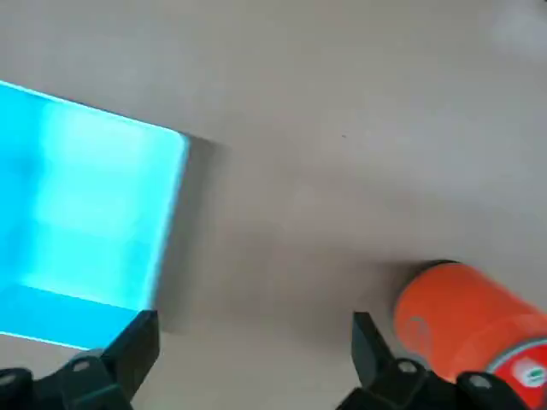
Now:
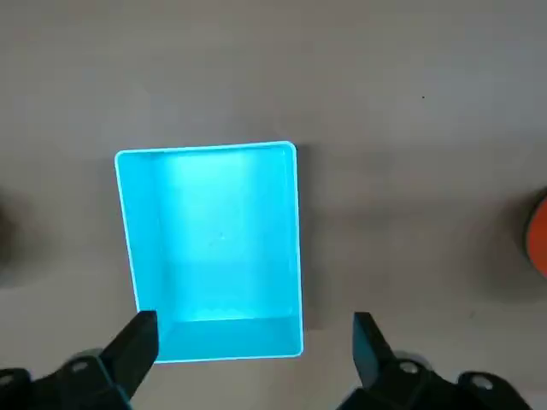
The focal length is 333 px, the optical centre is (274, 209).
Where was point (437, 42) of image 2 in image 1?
[372, 86]
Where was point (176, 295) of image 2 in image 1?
[26, 255]
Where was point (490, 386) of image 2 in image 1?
on the gripper
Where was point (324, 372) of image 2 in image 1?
[168, 378]
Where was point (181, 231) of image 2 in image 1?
[51, 188]
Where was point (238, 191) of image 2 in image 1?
[126, 166]
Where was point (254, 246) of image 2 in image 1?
[128, 229]
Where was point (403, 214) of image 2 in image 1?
[291, 244]
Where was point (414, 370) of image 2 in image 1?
on the gripper
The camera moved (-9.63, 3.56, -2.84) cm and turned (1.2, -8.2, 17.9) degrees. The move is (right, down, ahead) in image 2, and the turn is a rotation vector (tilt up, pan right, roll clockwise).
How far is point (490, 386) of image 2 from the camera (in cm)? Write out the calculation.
In image 1: it moves with the camera, so can't triangulate
Depth by eye ≈ 8.6 cm
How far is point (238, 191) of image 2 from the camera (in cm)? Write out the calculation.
In image 1: (126, 166)
Lens distortion: small
With the camera's turn undone = (126, 166) rotated by (-1.2, 8.2, -17.9) degrees = (175, 213)
Disparity in x = 175 - 238 = -63 px
Pixels from centre = 175 - 274 = -99 px
Depth = (focal length · move right - pixels from centre · move ahead) / disparity = (333 · (-9.63) - (-99) · (-2.84)) / (-63) = (-3206.79 - 281.16) / (-63) = -3487.95 / (-63) = 55.4 cm
